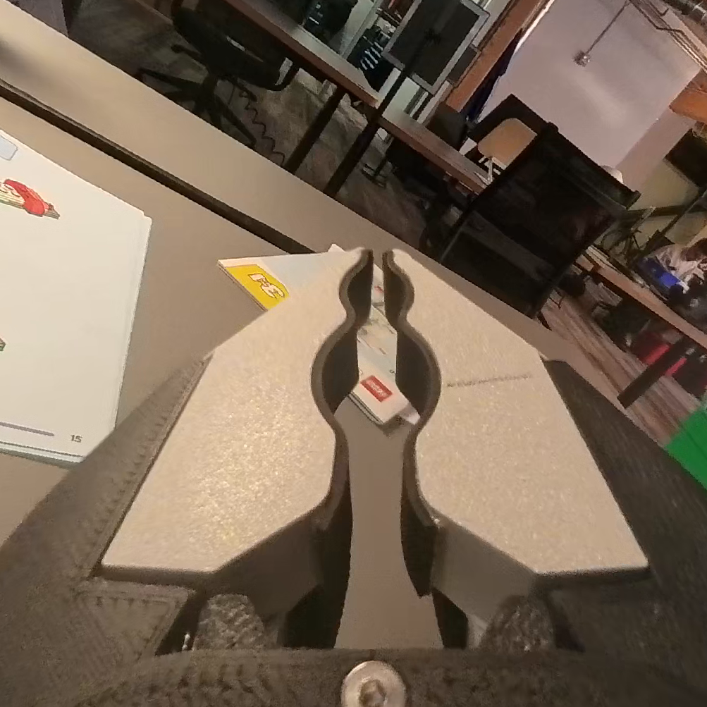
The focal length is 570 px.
Is the spot at pixel (569, 208) in front of the spot at pixel (438, 509), as seen from the camera? Write 1 for yes and 0 for no.
0
Estimate the real-world distance between the spot at pixel (569, 208) and the spot at pixel (624, 443).
206.5cm
Is the spot at pixel (11, 421) or is the spot at pixel (504, 21) the farther one from the camera?
the spot at pixel (504, 21)
Depth estimate for the spot at pixel (400, 612), please.
20.5cm
